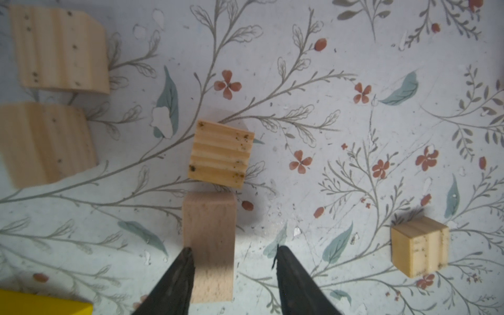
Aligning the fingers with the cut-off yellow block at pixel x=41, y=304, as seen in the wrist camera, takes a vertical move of 1.1 inches down.
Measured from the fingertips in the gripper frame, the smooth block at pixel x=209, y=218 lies 0.6 inches left, 0.7 inches up and 0.4 inches forward.
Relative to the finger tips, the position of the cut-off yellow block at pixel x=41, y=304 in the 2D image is lower.
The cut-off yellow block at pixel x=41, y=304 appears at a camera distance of 4.0 inches.
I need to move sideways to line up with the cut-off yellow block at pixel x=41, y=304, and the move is 4.4 inches left.
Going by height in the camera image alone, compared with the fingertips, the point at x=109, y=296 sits lower.
